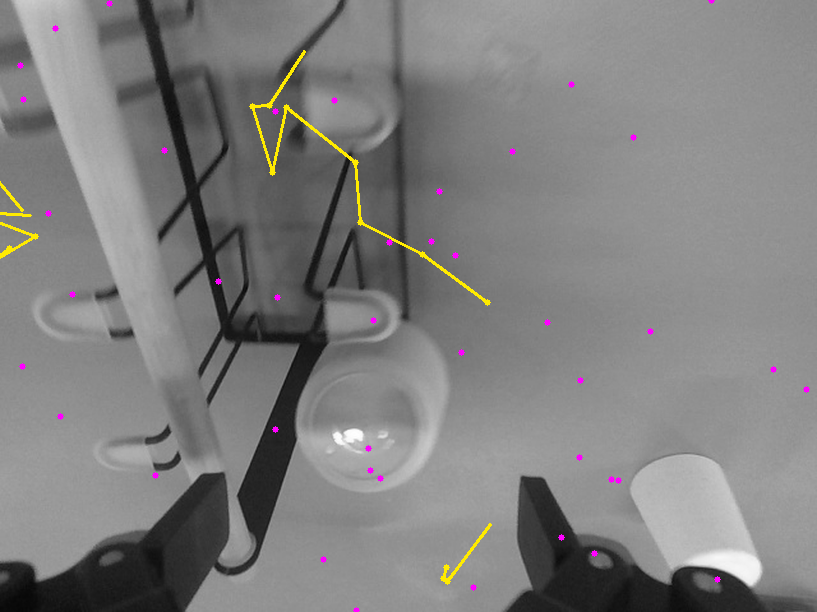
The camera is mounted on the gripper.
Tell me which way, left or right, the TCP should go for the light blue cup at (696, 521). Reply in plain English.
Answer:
To line up with the light blue cup at (696, 521), the gripper must shift right.
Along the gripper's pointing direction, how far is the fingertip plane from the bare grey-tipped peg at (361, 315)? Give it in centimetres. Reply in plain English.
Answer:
To be level with the bare grey-tipped peg at (361, 315), the gripper must still advance 1.0 centimeters.
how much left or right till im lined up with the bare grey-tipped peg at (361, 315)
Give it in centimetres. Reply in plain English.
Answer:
In the left-right direction, the bare grey-tipped peg at (361, 315) is displaced from the claw by 0.6 centimeters to the left.
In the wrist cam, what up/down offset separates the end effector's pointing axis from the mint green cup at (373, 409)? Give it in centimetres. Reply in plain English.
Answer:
In the tool frame, the up-or-down offset from the tool line to the mint green cup at (373, 409) is 1.5 centimeters up.
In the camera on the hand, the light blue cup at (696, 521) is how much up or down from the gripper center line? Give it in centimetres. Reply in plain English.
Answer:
The TCP, moving up or down in the tool frame to center on the light blue cup at (696, 521), needs to go 12.3 centimeters down.
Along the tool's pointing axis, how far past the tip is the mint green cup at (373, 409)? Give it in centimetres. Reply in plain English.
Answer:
Only counting the approach direction, the mint green cup at (373, 409) is forward of the fingertip plane by 3.8 centimeters.
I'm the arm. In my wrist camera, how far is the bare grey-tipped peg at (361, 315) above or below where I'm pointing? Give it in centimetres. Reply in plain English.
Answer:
Looking through the wrist camera, the vertical separation between the gripper's forward line and the bare grey-tipped peg at (361, 315) is 5.6 centimeters up.
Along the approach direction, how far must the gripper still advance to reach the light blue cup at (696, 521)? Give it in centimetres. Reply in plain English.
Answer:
Moving straight along its axis, the tool tip reaches the level of the light blue cup at (696, 521) after 18.7 centimeters.
